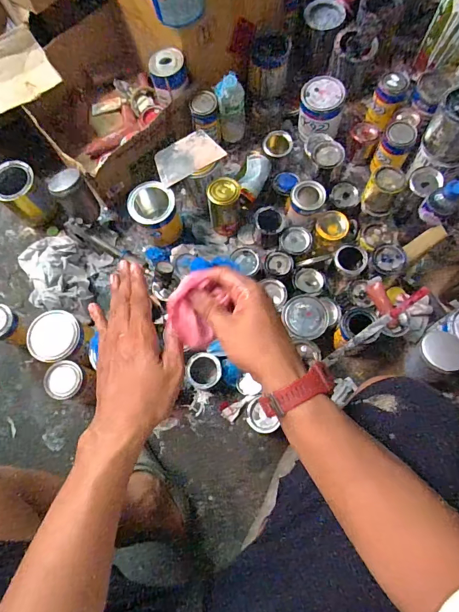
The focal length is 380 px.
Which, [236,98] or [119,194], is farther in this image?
[119,194]

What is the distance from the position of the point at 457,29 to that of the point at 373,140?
303 millimetres

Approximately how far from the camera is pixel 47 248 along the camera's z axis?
3.026ft

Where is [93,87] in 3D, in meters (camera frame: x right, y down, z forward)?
(-0.382, -0.614, 1.066)

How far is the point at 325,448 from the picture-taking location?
0.342 meters

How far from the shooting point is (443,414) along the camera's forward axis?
23.30 inches

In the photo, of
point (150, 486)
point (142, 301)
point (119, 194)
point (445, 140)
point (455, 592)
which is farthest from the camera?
point (119, 194)

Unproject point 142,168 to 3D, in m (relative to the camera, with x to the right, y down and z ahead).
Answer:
(-0.218, -0.344, 0.951)

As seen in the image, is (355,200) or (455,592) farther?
(355,200)

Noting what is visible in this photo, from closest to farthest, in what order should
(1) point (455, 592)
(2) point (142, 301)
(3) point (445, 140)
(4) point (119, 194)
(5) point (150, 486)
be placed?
(1) point (455, 592) < (2) point (142, 301) < (5) point (150, 486) < (3) point (445, 140) < (4) point (119, 194)

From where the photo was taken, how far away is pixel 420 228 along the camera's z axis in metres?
0.861

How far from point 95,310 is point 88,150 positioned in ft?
2.404

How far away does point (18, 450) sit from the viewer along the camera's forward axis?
82.4 centimetres

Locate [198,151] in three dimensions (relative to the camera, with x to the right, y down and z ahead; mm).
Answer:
(-72, -352, 866)

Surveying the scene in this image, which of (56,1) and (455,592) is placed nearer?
(455,592)

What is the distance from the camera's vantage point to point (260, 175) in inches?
36.41

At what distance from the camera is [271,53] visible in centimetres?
96.6

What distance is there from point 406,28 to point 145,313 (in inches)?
49.16

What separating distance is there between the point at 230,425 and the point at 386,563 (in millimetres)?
516

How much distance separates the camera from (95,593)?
31.5cm

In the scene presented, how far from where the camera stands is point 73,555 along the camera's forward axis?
1.003ft

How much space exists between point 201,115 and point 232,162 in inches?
5.84

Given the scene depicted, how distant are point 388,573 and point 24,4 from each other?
1.262 metres
